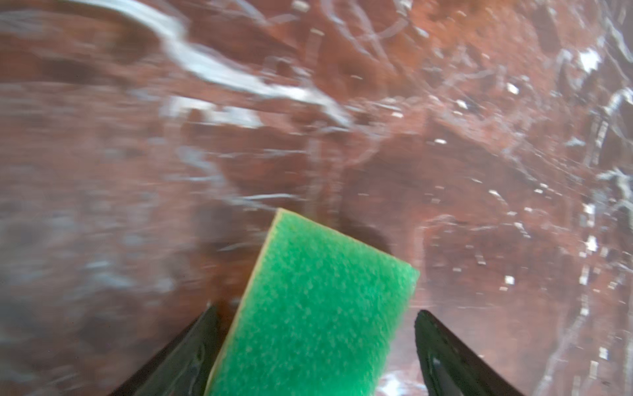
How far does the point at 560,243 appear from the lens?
6.13 inches

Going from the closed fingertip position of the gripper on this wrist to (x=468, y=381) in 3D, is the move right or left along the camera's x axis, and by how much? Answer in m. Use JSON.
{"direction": "right", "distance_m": 0.044}

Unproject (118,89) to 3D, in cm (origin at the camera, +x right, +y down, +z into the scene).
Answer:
(-7.7, -4.0, 8.7)

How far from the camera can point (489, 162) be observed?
13.7 centimetres

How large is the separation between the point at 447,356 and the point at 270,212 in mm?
82

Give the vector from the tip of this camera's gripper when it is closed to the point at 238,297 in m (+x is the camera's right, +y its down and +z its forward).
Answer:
(-0.034, -0.009, 0.006)

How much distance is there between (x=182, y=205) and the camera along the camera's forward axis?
3.69 inches

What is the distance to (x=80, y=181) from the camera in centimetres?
8.5

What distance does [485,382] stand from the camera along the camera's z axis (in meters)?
0.059

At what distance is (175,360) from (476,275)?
0.158 meters

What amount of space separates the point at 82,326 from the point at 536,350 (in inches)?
10.06

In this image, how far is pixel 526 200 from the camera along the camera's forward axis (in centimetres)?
14.6

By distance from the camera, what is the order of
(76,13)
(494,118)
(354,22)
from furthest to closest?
1. (494,118)
2. (354,22)
3. (76,13)

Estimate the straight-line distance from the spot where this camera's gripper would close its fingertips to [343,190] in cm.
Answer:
5.9

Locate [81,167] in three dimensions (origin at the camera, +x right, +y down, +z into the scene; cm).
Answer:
(-8.9, -1.1, 8.5)

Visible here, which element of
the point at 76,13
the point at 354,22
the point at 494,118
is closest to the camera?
the point at 76,13

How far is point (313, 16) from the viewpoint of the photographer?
107mm

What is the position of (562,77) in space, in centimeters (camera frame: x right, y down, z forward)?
(17.1, -7.7, 15.3)

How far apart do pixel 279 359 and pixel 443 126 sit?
13.7cm

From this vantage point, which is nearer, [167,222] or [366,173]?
[167,222]

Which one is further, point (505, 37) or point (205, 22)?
point (505, 37)

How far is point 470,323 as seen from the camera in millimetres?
136

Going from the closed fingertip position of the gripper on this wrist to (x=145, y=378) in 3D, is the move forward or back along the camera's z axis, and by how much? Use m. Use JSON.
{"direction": "back", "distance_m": 0.034}

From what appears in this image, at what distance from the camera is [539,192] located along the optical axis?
14.9 cm

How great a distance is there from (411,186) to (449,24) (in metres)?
0.090

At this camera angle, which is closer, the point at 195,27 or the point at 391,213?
the point at 195,27

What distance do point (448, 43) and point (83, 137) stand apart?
7.16 inches
